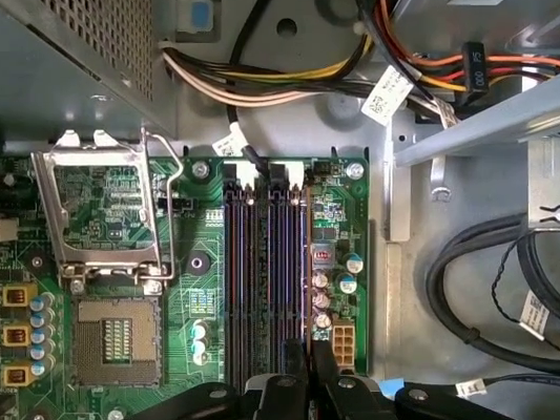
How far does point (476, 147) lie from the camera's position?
6.88 inches

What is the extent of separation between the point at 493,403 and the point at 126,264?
194mm

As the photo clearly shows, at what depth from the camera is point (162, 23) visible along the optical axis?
0.584 ft

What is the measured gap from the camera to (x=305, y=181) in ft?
0.608

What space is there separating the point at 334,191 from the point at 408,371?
102mm

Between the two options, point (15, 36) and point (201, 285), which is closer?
point (15, 36)

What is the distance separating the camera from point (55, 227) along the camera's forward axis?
18.0 centimetres

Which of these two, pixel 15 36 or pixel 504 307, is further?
pixel 504 307

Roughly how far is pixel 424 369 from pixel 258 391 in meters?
0.132

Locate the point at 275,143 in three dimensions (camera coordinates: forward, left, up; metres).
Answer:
(0.204, 0.002, 0.032)

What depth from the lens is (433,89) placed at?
175mm

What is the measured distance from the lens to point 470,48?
0.570 feet

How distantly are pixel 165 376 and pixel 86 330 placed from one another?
42 millimetres

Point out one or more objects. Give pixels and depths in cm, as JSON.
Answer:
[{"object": "open CPU socket", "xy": [116, 335], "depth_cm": 19.1}, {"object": "ram", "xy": [307, 272], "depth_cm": 18.6}]

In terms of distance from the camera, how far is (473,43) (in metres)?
0.174

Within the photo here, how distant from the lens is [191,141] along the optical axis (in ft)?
0.665

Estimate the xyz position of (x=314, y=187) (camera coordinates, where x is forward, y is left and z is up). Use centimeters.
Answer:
(19.4, -1.6, 1.0)

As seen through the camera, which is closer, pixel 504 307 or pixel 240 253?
pixel 240 253
